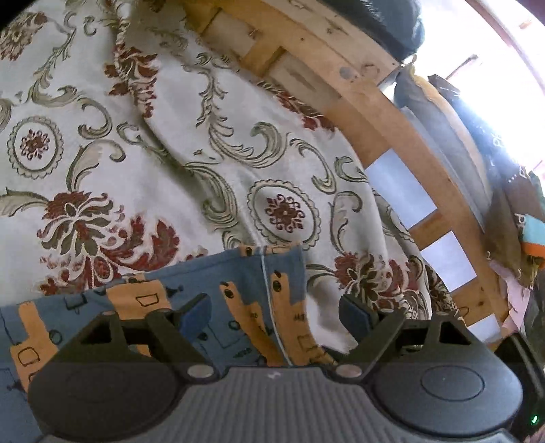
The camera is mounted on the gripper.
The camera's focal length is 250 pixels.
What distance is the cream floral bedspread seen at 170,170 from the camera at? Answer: 237 mm
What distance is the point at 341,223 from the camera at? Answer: 284 mm
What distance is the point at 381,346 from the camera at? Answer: 66 mm
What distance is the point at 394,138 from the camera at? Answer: 370 mm
